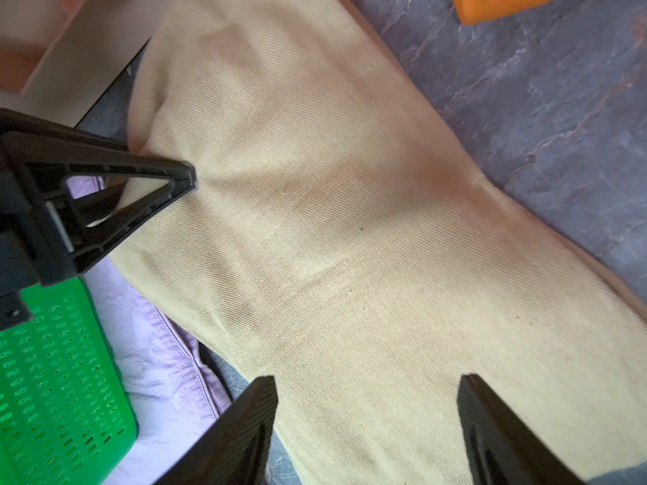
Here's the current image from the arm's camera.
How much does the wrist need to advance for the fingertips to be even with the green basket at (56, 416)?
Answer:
3.0in.
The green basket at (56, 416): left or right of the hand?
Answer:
Left.
